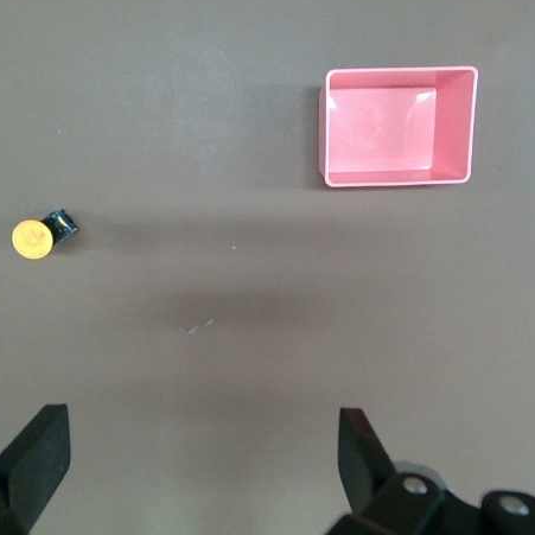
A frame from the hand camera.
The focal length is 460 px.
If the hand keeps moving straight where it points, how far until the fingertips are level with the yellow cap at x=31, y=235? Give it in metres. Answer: 0.289
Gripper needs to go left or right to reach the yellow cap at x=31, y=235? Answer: left
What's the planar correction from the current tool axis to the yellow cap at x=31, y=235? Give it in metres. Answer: left 0.188, up 0.043
